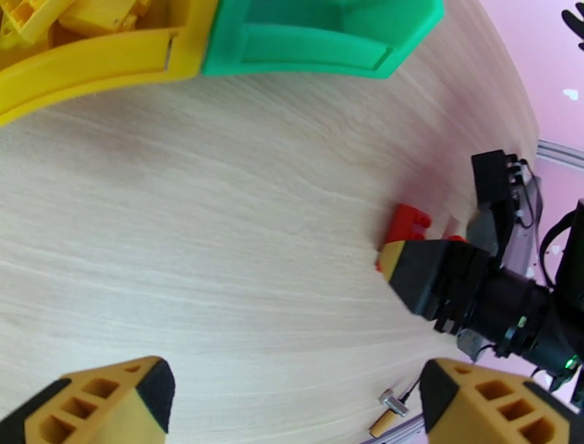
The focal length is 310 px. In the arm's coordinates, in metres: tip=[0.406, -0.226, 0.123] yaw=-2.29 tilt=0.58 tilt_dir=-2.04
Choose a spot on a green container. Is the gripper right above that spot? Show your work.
Green container: at (353, 37)
Spot straight below the gripper: (197, 253)
Offset right in the image ≈ 0.073 m
Offset up in the image ≈ 0.124 m
Image right, in the arm's axes = (cos(yaw), sin(yaw)) = (cos(-2.29), sin(-2.29)) = (-0.659, -0.752)
Image up, in the arm's axes = (-sin(yaw), cos(yaw)) = (0.752, -0.659)
Move = offset right * image right + offset up * image up = 0.073 * (-0.659, -0.752) + 0.124 * (0.752, -0.659) = (0.045, -0.137) m
Goal = tip + move = (0.406, -0.226) + (0.045, -0.137) = (0.451, -0.363) m
Distance to move = sqrt(0.045^2 + (-0.137)^2) = 0.144 m
Lined up (within 0.02 m)? 0.144 >= 0.02, so no
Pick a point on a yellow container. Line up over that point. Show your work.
Yellow container: at (165, 48)
Spot straight below the gripper: (197, 253)
Offset right in the image ≈ -0.021 m
Offset up in the image ≈ 0.109 m
Image right, in the arm's axes = (cos(yaw), sin(yaw)) = (cos(-2.29), sin(-2.29)) = (-0.659, -0.752)
Image up, in the arm's axes = (-sin(yaw), cos(yaw)) = (0.752, -0.659)
Move = offset right * image right + offset up * image up = -0.021 * (-0.659, -0.752) + 0.109 * (0.752, -0.659) = (0.096, -0.056) m
Goal = tip + move = (0.406, -0.226) + (0.096, -0.056) = (0.502, -0.282) m
Distance to move = sqrt(0.096^2 + (-0.056)^2) = 0.111 m
Lined up before the move (within 0.02 m)? 0.111 >= 0.02, so no
